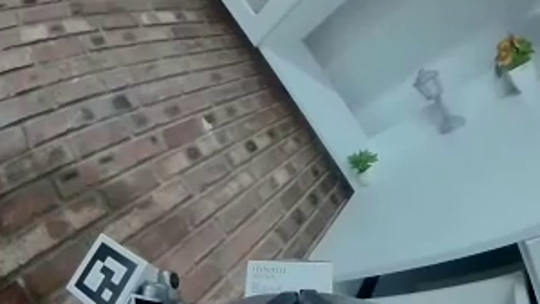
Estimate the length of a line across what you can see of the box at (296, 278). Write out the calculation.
Real size ≈ 8.6 cm
Opposite edges: (246, 278), (333, 278)
Size in the image = 333 - 246 = 87 px
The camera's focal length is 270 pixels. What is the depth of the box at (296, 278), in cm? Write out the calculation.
Distance from the camera = focal length · real size / size in the image = 270 · 8.6 / 87 = 26.7 cm
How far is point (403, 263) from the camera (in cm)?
35.6
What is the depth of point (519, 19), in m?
0.609
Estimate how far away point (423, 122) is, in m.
0.834
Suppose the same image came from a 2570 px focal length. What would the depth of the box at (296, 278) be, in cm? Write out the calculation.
Distance from the camera = focal length · real size / size in the image = 2570 · 8.6 / 87 = 254.0 cm
